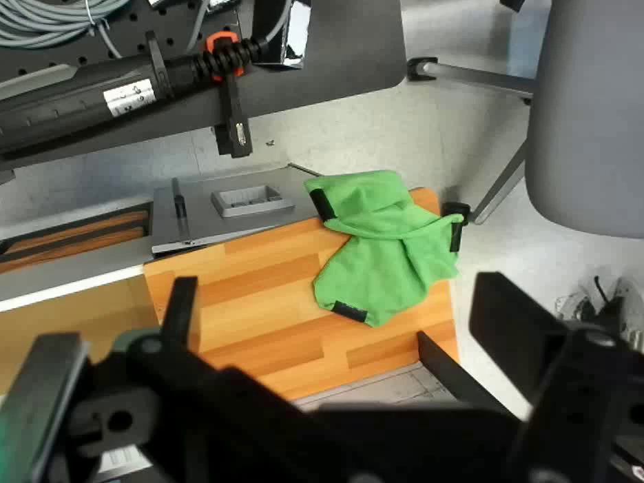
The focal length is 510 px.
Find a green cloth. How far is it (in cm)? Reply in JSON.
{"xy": [384, 258], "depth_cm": 66.9}
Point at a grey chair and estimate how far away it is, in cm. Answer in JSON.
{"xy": [617, 111], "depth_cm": 71.3}
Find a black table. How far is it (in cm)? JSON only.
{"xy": [335, 64], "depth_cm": 50.1}
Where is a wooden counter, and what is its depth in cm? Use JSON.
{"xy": [253, 299], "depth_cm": 66.9}
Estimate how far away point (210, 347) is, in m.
0.676
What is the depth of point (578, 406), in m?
0.086
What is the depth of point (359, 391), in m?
0.713
